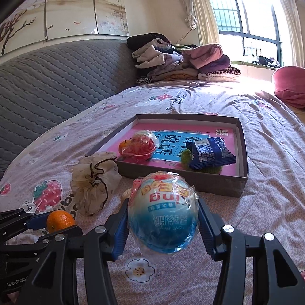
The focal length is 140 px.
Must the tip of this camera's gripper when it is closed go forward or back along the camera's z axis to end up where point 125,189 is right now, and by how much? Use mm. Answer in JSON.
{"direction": "forward", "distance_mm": 92}

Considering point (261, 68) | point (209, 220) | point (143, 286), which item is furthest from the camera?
point (261, 68)

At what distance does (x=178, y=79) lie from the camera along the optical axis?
1.16 meters

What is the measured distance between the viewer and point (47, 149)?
1.384ft

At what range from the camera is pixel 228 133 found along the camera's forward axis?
0.30 m

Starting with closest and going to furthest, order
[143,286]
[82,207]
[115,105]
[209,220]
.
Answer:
[209,220], [143,286], [82,207], [115,105]

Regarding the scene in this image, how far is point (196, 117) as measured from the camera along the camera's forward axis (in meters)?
0.36

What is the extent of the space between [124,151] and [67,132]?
0.41m

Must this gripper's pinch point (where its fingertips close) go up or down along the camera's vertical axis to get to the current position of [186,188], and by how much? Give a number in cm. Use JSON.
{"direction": "up", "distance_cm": 2.2}

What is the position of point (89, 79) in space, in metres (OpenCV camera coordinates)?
(-0.460, -0.532, 0.876)

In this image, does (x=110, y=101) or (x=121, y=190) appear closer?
(x=121, y=190)

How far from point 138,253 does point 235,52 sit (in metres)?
3.49

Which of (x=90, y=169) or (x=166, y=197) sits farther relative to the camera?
(x=90, y=169)

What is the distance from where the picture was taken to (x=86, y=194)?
7.29 inches

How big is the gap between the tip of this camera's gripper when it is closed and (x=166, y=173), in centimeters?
3.5

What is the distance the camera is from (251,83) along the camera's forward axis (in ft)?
2.74

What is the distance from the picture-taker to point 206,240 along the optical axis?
7.2 centimetres

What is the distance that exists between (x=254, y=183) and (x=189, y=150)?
12.2 cm

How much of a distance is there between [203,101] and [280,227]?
51.5 centimetres

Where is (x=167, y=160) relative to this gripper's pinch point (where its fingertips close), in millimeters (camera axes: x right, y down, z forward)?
(16, -32, 136)

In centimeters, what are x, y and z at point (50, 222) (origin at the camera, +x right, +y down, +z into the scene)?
(-11.8, 7.5, 11.9)

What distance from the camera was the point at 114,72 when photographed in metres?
1.08

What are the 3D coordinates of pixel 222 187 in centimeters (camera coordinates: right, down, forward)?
(9.3, 4.6, 17.3)

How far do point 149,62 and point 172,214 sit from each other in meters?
1.37

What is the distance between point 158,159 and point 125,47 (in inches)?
57.40

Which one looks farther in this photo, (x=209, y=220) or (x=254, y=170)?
(x=254, y=170)

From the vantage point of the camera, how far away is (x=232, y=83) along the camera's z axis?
79.4 cm
